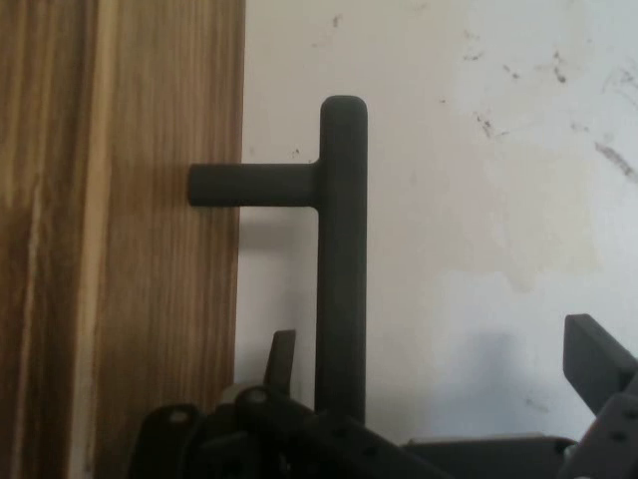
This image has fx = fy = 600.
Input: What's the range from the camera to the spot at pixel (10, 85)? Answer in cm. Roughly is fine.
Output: 12
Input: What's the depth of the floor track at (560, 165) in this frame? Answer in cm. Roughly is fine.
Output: not in view
